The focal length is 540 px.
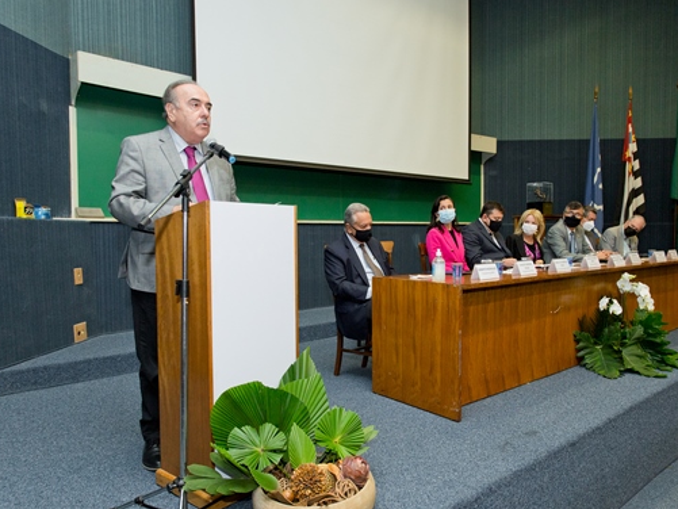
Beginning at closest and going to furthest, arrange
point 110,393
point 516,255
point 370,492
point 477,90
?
point 370,492, point 110,393, point 516,255, point 477,90

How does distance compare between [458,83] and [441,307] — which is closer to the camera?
[441,307]

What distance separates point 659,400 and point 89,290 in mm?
3513

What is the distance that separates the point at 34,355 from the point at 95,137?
63.3 inches

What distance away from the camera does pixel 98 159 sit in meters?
3.99

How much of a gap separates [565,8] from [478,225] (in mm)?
4331

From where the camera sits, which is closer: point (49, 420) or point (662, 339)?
point (49, 420)

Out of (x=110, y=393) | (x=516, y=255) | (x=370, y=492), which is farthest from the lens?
(x=516, y=255)

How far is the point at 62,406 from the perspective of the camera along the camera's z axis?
2.70 m

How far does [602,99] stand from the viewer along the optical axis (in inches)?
258

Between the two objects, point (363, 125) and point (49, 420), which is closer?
point (49, 420)

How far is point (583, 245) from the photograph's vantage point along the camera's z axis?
4.35m

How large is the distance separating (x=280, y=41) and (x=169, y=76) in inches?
36.9

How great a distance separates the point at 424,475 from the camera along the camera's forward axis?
174 cm

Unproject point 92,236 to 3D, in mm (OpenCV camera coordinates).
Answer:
(-1675, -122, 3813)

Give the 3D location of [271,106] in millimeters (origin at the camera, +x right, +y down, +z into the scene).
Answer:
(-544, -1205, 4483)

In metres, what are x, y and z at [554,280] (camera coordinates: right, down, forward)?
(1.20, 0.15, 2.94)

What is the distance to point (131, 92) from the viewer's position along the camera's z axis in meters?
4.12

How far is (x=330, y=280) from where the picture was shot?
124 inches

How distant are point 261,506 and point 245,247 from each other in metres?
0.69

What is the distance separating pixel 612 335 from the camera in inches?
122

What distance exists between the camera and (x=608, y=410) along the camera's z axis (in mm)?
2296

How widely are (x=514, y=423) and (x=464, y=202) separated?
15.8ft
